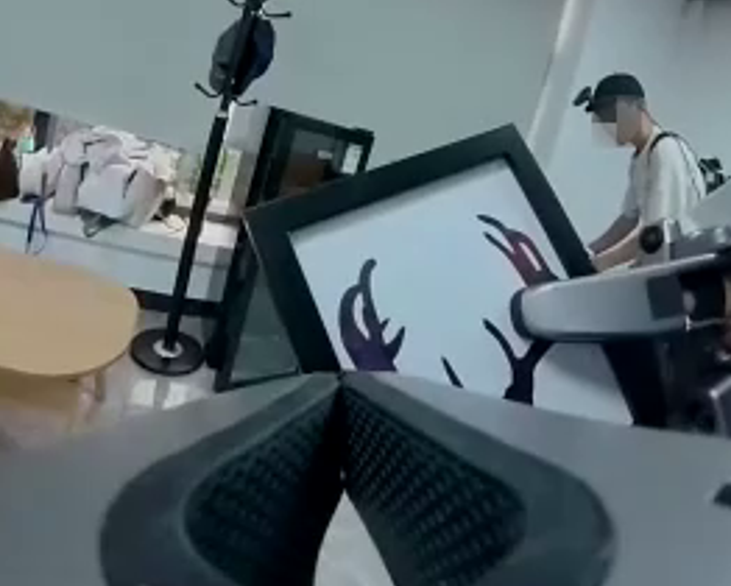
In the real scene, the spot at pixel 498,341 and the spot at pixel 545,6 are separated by 2.6 m, point to point.
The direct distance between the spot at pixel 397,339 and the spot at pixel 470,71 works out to 2.3 m.
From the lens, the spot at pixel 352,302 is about 0.2 m away.
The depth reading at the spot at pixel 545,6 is 2.0 m.
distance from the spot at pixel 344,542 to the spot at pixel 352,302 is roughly 1.4 m
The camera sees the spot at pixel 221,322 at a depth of 1.6 m.
